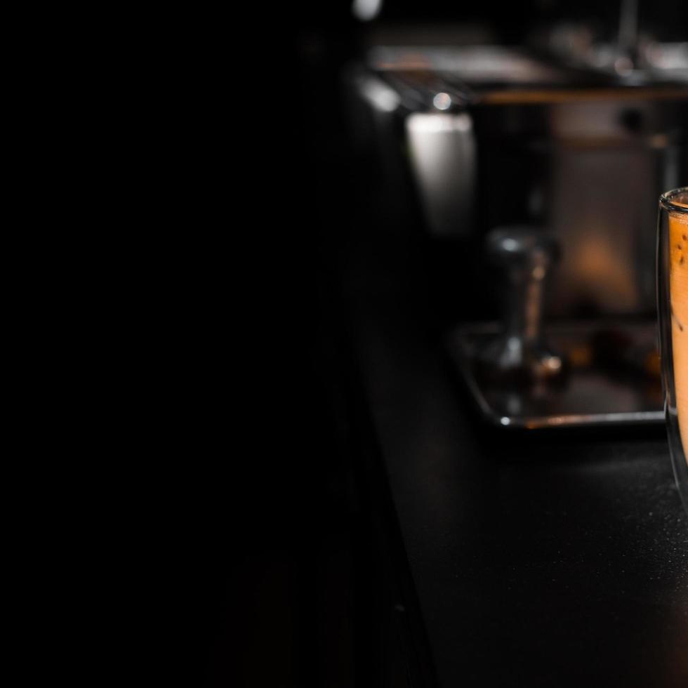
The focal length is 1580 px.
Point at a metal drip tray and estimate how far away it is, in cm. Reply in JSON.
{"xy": [584, 385], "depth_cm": 85.4}
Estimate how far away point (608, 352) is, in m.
0.906
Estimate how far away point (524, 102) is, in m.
0.942
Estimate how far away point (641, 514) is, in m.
0.692
